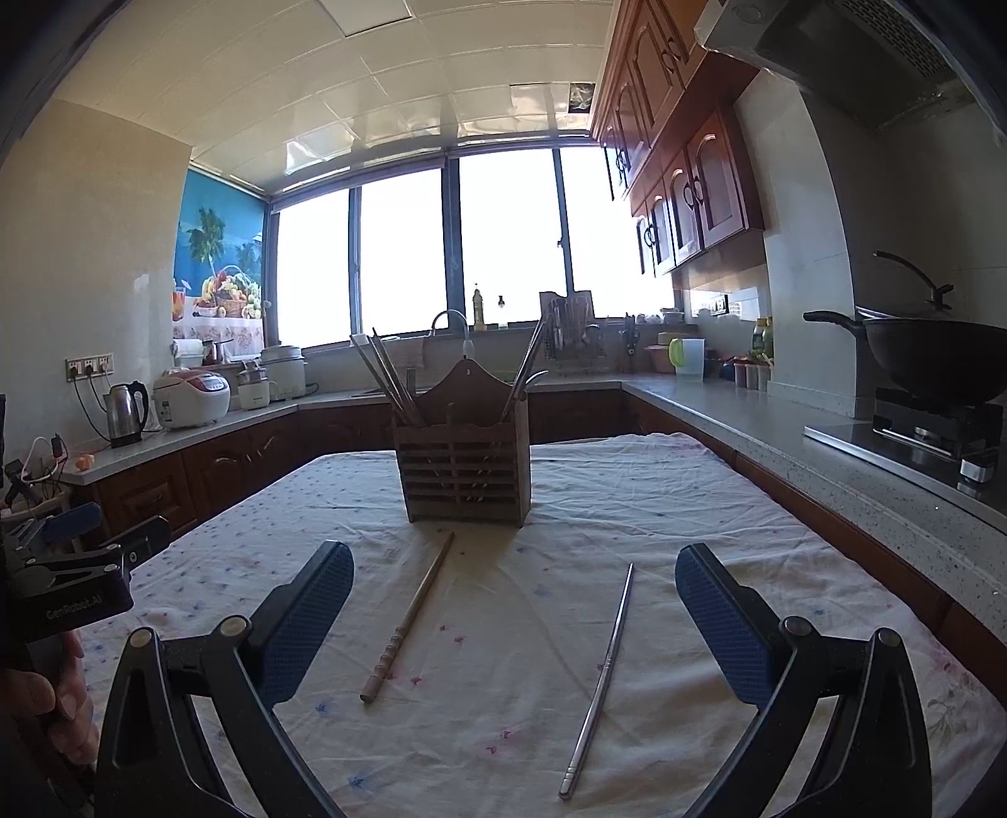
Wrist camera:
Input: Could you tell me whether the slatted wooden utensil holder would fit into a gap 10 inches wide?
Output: yep
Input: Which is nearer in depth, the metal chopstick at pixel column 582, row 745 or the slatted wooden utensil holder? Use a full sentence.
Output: Comparing how far the metal chopstick at pixel column 582, row 745 and the slatted wooden utensil holder are from the camera, the nearer is the metal chopstick.
